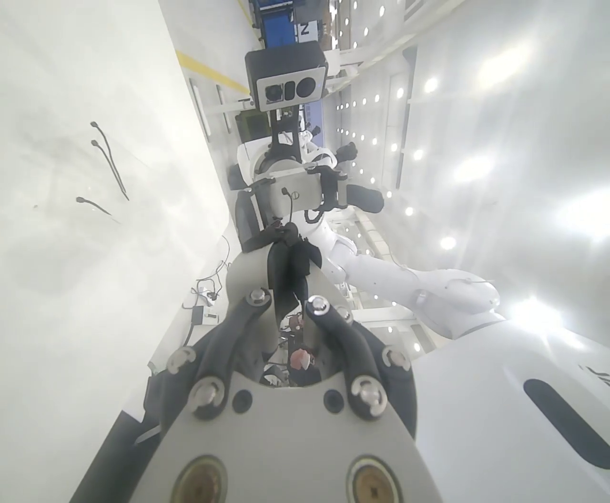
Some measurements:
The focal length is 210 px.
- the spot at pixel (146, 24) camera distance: 39 cm.
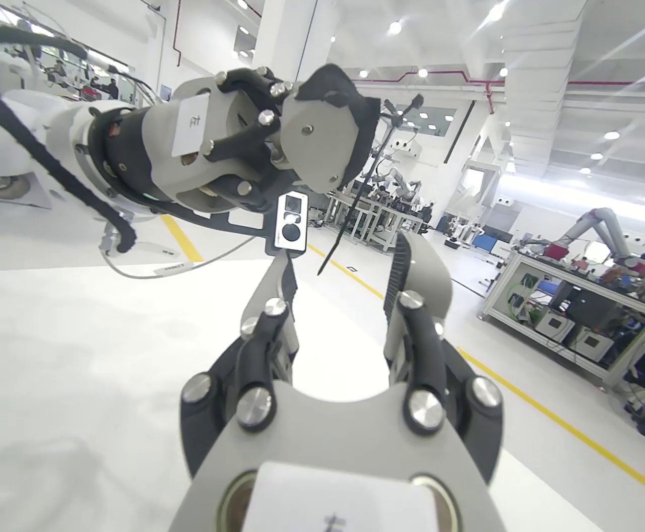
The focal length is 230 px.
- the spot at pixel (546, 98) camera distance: 406 cm.
